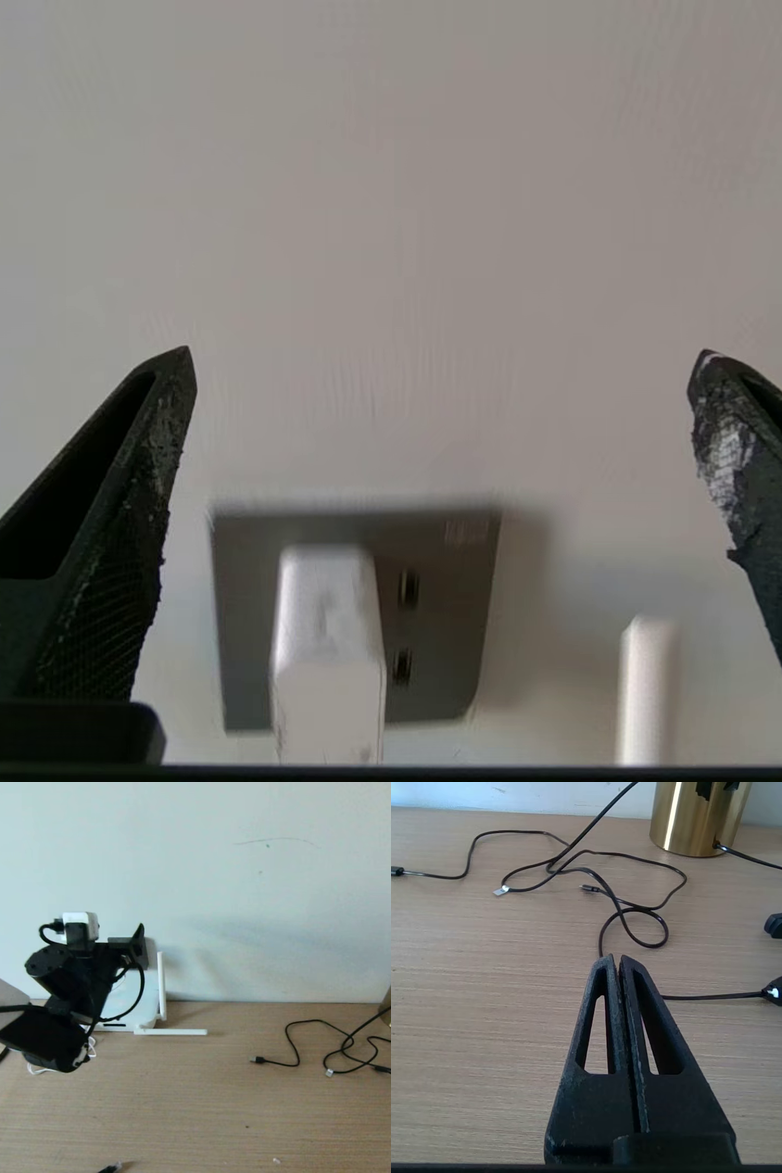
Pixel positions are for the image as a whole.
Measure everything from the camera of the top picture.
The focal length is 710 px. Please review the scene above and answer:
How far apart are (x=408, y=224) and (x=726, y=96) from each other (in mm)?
94

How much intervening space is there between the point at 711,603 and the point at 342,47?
0.744 ft

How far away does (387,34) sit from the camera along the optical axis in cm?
18.2

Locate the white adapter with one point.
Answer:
(328, 640)

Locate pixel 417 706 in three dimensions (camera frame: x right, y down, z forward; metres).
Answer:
(0.009, 0.115, 0.255)

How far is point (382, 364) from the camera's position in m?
0.21

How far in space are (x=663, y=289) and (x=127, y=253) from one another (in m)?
0.16

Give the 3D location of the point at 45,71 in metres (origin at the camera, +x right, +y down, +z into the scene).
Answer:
(-0.087, -0.080, 0.176)

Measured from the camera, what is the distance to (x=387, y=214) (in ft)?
0.65

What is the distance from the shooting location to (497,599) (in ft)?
0.82

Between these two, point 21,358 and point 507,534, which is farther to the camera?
point 507,534

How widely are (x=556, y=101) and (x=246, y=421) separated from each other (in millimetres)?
127

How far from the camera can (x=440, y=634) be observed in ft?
0.80

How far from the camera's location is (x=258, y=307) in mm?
204

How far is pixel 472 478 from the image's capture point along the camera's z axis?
0.23 m

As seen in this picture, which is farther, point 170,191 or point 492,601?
point 492,601

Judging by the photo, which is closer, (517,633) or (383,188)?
(383,188)

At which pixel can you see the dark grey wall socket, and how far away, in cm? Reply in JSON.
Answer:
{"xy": [448, 543], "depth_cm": 23.2}

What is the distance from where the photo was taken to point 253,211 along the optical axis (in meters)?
0.19
